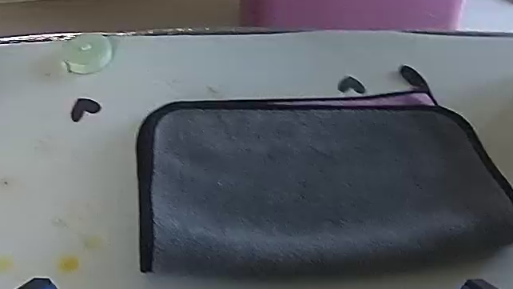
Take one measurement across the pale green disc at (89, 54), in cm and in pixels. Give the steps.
Real size ≈ 5.0 cm
Edges: (62, 54), (113, 54)
Apparent size = 113 − 62 = 51 px
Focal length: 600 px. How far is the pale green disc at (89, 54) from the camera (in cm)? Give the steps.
Distance = focal length × real size / apparent size = 600 × 5.0 / 51 = 58.8 cm
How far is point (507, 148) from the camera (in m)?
0.542
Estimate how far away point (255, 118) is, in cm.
52.3
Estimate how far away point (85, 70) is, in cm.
55.2
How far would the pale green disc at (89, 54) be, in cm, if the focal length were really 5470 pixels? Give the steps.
Distance = focal length × real size / apparent size = 5470 × 5.0 / 51 = 536.3 cm
